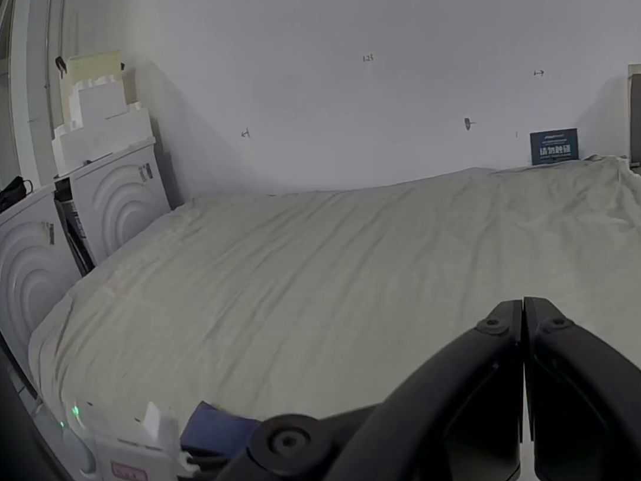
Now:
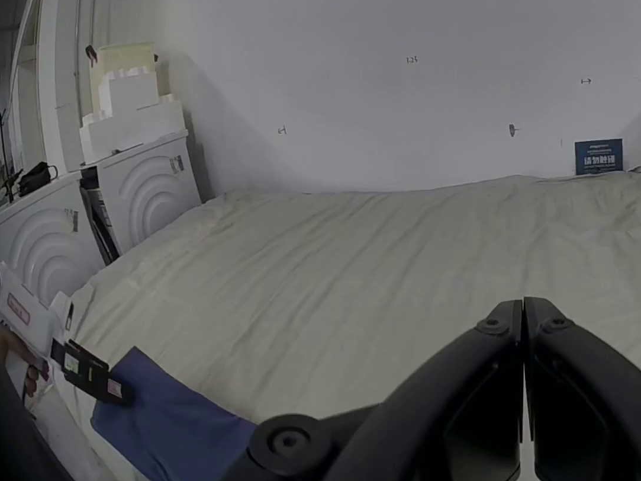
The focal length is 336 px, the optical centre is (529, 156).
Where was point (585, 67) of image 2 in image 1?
[537, 59]
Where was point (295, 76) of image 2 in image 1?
[256, 78]
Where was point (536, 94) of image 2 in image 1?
[490, 87]
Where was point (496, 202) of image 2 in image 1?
[452, 194]
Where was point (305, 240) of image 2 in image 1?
[269, 239]
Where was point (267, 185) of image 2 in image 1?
[234, 189]
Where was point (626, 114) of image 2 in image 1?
[581, 104]
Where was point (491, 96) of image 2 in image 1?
[446, 91]
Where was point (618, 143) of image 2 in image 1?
[573, 133]
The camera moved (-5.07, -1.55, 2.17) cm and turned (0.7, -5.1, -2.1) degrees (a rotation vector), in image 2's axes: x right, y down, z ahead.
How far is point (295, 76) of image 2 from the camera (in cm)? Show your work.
Same point in image 1: (256, 78)
Lens distortion: too large to triangulate
Depth ≈ 111.1 cm
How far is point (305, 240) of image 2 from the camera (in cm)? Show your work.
Same point in image 1: (269, 239)
Lens distortion: too large to triangulate
Depth ≈ 77.4 cm
